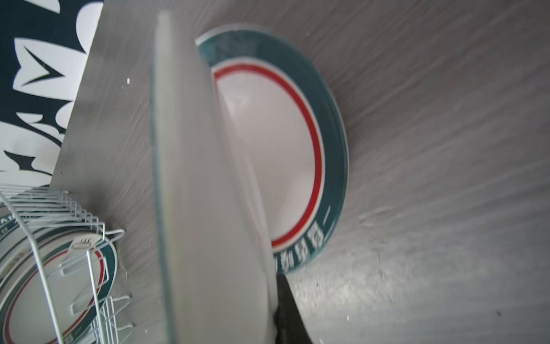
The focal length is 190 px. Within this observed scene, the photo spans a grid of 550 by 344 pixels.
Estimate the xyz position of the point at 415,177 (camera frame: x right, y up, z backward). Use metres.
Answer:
(0.102, -0.003, -0.130)

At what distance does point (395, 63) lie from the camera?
0.125 meters

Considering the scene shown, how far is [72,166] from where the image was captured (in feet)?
1.486

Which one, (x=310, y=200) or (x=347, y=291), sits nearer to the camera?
(x=310, y=200)

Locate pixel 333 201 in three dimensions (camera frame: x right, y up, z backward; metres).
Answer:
(0.045, -0.017, -0.127)

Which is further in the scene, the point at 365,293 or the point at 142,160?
the point at 142,160

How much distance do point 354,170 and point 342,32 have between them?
0.306 ft

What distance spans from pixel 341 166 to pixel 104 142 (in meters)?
0.412

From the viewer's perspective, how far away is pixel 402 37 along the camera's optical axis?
0.397 ft

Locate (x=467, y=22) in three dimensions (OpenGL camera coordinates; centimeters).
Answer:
(11.1, 7.8, -10.6)

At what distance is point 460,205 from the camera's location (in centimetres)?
12.0

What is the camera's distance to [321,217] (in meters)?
0.135

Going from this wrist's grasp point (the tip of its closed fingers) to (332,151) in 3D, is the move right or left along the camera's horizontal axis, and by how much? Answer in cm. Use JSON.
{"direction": "right", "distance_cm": 4.2}

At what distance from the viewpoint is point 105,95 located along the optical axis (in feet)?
1.051

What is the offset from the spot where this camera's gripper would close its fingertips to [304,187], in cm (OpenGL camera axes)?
(2.8, 4.1, -4.6)

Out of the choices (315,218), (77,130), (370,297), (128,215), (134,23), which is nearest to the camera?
(315,218)

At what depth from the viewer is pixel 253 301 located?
7.3cm

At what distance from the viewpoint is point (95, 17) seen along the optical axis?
31.7 cm

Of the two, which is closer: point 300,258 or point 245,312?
point 245,312

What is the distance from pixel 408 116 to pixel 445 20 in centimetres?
5.1

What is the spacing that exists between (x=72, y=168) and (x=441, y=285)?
0.665 m

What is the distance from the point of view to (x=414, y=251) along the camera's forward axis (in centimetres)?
13.7

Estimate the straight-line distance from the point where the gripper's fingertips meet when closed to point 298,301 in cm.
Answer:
12.7

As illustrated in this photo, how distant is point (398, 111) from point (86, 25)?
0.473 meters

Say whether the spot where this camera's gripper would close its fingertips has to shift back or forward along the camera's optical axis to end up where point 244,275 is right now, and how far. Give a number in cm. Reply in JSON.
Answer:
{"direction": "back", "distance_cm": 1.8}

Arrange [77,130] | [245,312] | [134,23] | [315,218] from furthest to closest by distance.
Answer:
[77,130], [134,23], [315,218], [245,312]
